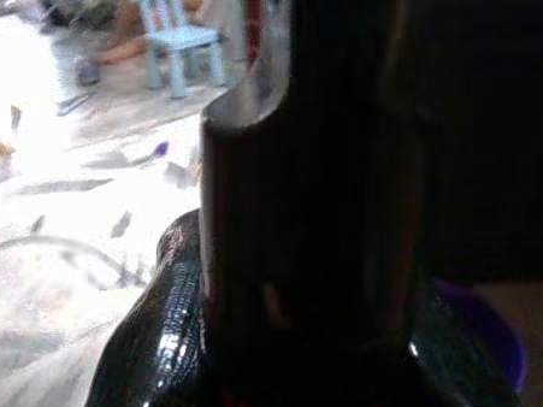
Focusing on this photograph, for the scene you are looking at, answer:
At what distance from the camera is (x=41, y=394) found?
40.23 inches

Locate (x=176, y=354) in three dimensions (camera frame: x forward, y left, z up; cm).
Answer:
(5.8, 1.2, -1.8)

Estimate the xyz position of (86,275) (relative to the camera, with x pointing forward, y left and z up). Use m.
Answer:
(1.337, 0.522, -0.201)

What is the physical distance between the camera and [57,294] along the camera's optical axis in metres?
1.276

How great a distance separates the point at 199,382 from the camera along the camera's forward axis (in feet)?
0.190

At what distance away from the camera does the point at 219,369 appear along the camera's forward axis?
0.060 meters

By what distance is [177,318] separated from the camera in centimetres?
6.2

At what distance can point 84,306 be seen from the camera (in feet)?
4.052

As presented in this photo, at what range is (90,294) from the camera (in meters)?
1.272

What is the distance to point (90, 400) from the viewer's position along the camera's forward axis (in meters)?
0.056

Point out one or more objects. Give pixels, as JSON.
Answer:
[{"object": "pale blue chair", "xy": [172, 7]}, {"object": "red-and-black dustpan handle", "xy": [308, 285]}]
